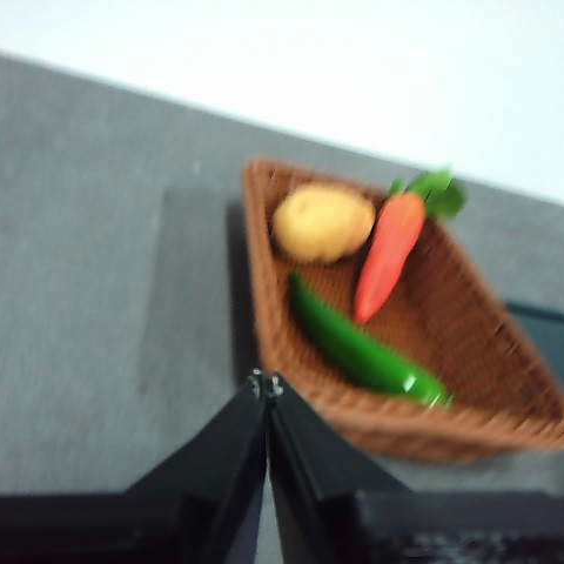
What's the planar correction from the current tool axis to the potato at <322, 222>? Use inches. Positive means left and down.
[-1.8, 1.4]

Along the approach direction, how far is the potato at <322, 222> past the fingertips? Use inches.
12.2

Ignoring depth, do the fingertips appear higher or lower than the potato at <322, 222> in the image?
lower

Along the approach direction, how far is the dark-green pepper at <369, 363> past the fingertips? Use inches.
7.3

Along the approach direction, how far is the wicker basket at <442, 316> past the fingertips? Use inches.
11.0

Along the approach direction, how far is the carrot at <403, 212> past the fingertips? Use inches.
14.0

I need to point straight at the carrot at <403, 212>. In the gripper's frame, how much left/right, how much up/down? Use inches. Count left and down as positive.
[-4.8, 1.4]

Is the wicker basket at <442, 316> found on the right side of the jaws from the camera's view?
yes

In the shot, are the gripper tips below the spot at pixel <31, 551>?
no

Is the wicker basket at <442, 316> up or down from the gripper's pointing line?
down

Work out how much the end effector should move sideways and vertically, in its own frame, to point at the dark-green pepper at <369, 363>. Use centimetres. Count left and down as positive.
[-6.5, 9.5]

